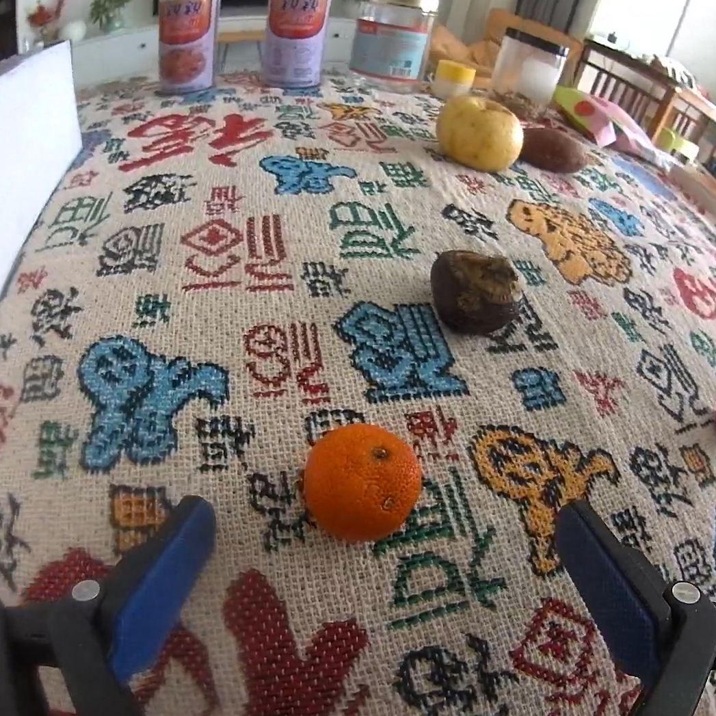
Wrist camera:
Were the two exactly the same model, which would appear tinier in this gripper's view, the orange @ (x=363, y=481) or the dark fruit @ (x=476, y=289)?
The dark fruit
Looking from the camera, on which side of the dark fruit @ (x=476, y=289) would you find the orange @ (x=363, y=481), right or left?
Left
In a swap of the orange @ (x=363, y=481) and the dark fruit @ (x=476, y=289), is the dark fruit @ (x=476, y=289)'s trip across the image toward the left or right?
Left
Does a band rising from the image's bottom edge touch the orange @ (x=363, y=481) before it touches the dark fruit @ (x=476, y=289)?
Yes
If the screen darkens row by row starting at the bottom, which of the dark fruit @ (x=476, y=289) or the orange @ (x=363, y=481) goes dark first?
The orange
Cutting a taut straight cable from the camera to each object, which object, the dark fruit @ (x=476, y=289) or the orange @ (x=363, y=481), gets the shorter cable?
The orange
